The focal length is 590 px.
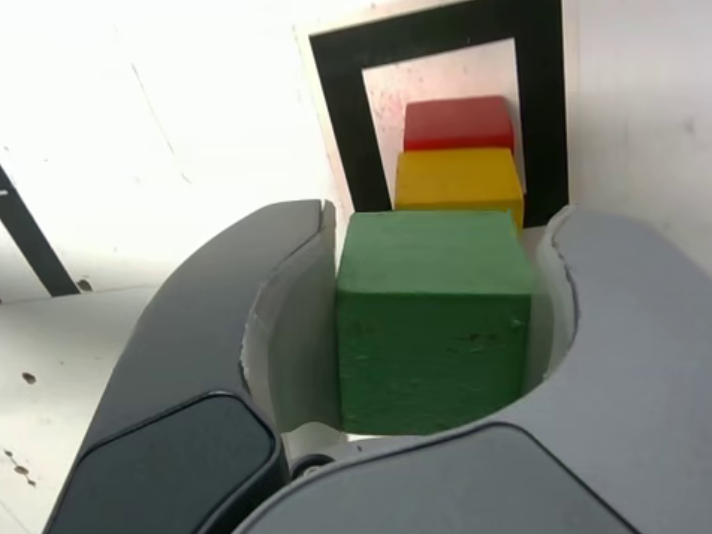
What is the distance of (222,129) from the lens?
263 millimetres

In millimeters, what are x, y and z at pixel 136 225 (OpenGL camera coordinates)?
(-114, 22, -298)

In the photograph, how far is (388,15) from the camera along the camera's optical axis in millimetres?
228

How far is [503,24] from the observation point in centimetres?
22.7

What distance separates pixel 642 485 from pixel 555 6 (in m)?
0.21

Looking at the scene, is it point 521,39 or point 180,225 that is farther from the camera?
point 180,225

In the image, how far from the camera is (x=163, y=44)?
0.795 feet

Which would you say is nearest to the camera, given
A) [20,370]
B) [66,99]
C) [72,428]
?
[66,99]

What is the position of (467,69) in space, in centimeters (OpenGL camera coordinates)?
(4.5, 8.0, -23.8)

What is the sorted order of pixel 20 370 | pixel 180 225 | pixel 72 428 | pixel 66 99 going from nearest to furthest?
pixel 66 99
pixel 180 225
pixel 20 370
pixel 72 428

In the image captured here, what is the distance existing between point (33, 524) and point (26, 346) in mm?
230

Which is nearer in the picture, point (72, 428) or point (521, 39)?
point (521, 39)

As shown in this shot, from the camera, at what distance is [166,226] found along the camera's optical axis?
0.976 ft

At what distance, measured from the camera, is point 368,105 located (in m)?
0.25

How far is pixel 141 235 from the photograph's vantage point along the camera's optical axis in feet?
0.99

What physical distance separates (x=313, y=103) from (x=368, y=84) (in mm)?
26

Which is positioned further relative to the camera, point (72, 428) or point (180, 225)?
point (72, 428)

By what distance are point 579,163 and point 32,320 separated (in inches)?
12.52

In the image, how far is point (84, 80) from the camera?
0.26m

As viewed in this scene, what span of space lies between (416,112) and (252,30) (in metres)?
0.07

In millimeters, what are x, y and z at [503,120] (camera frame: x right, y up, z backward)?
(56, 56, -224)

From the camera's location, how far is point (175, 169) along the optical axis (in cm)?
27.7

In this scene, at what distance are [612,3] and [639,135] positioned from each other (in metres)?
0.06
